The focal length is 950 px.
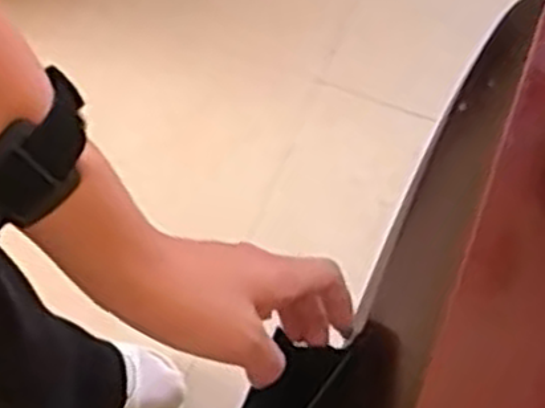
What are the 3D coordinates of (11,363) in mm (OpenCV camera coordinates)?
(-238, 146, 874)

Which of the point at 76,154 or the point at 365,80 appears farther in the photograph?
the point at 365,80

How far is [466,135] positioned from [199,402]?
2.376ft

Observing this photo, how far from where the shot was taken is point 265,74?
1.46 meters

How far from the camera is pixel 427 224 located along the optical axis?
53.3cm

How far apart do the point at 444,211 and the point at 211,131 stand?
90.4 cm

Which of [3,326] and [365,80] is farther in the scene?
[365,80]

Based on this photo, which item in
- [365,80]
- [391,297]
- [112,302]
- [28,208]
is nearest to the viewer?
[28,208]

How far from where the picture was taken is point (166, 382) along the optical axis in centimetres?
114.7

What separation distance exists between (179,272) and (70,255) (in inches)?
1.85

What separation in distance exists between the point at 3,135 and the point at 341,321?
214 millimetres

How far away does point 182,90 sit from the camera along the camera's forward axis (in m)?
1.43

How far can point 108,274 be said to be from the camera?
1.349 ft

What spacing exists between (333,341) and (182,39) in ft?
3.42

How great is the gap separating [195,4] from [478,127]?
3.422ft

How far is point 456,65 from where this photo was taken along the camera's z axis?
1452 millimetres

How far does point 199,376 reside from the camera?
1189 mm

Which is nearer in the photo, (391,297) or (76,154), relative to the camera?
(76,154)

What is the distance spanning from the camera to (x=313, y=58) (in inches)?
58.22

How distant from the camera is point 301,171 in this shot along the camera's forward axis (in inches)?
53.96

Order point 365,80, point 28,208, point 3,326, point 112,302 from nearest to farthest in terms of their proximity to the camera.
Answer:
1. point 28,208
2. point 112,302
3. point 3,326
4. point 365,80

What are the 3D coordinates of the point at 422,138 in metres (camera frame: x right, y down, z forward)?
(0.221, -0.097, 1.400)

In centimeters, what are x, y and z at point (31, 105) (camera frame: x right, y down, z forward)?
(-9.2, -3.8, 36.8)
